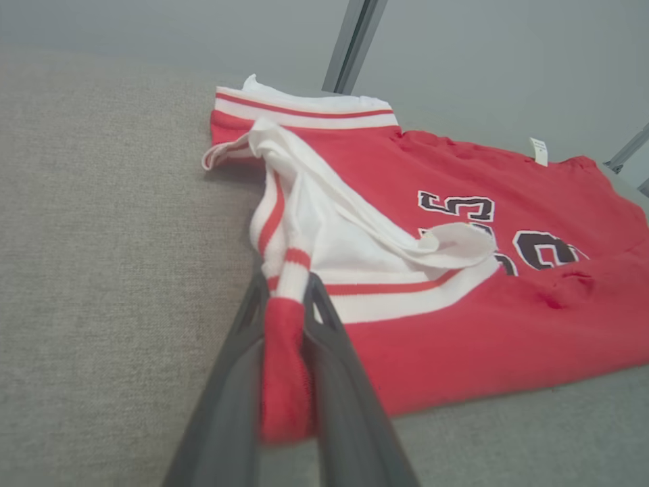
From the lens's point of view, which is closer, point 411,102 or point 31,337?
point 31,337

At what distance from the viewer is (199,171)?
19.4 cm

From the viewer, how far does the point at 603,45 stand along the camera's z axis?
772 millimetres

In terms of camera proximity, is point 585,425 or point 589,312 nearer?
point 585,425

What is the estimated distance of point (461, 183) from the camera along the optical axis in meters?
0.270

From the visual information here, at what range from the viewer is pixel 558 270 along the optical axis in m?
0.227

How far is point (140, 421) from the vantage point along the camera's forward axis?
105mm

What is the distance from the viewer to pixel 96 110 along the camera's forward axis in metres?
0.207

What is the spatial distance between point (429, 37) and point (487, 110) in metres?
0.258

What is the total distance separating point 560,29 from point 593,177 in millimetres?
561

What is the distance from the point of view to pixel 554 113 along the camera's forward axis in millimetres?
884

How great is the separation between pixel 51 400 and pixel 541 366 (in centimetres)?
21.0

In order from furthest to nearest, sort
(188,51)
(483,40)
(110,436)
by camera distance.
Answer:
(483,40) → (188,51) → (110,436)

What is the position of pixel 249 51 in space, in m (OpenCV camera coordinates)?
(-0.130, -0.335, 0.573)

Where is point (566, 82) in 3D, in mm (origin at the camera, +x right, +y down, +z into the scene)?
(568, -378, 823)

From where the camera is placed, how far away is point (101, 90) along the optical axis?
229 mm

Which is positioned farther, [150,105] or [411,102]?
[411,102]

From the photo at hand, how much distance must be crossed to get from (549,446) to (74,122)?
31.6cm

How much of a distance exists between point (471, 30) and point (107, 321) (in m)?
0.803

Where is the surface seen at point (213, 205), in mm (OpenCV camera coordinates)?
(-61, -21, 178)

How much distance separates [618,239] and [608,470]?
0.663 ft

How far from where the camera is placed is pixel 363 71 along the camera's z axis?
682mm

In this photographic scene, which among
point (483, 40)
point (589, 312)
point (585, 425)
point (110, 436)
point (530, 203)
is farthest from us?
point (483, 40)
